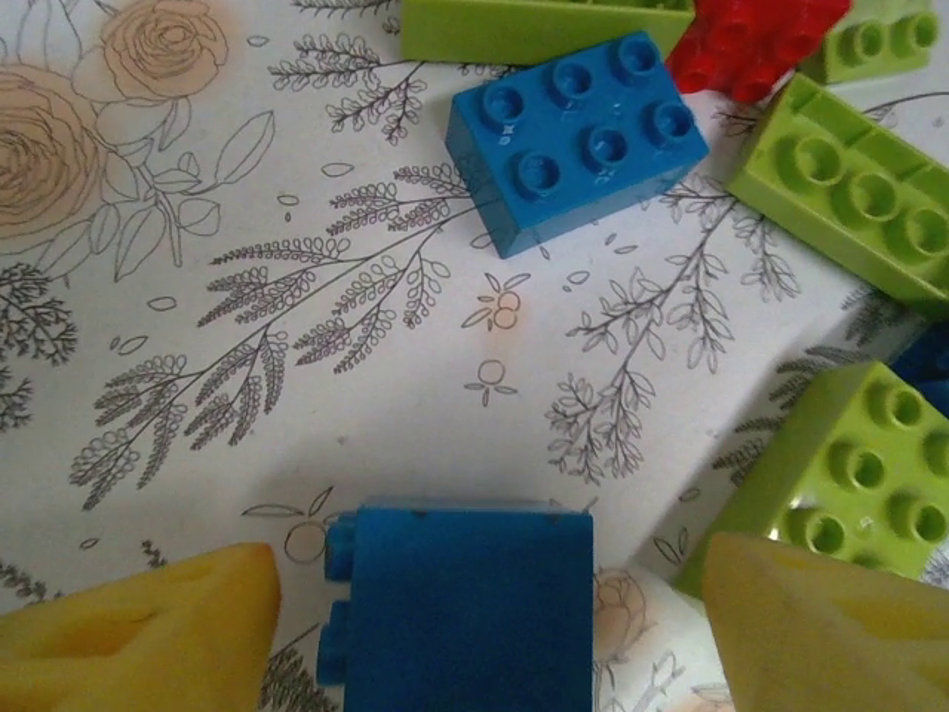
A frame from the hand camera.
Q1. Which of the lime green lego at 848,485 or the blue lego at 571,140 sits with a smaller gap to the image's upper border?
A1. The blue lego

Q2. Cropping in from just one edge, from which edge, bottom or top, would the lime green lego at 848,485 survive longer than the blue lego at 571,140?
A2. Top

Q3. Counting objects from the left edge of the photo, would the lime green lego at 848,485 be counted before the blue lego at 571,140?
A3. No

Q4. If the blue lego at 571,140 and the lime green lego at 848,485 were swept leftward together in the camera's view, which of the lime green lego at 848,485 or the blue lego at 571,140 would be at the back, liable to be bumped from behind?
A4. The lime green lego

